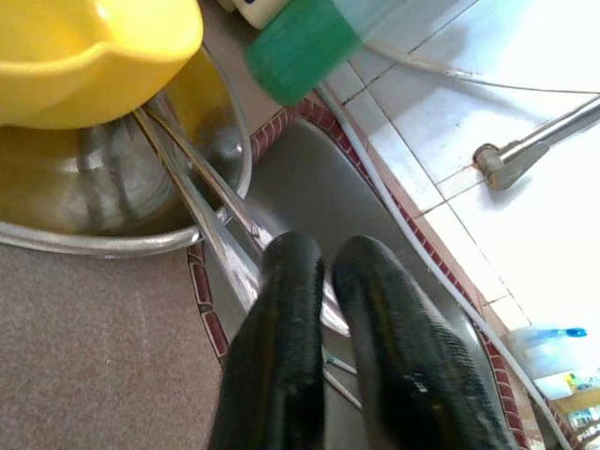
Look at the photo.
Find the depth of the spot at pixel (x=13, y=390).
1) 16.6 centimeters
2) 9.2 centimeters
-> 2)
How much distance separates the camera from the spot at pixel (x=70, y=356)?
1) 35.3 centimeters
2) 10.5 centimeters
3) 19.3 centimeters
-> 2)
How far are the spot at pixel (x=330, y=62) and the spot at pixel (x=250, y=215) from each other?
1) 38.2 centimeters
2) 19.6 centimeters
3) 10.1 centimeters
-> 2)
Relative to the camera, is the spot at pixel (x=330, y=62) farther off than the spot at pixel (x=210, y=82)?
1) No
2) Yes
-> 2)
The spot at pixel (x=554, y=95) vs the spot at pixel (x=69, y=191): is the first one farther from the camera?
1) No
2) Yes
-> 2)
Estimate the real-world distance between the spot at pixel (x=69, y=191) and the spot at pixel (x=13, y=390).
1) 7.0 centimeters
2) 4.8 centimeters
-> 1)
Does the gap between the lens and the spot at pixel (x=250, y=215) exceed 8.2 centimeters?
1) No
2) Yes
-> 2)
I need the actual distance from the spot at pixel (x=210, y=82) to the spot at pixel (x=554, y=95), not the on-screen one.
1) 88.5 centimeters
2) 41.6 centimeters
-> 2)
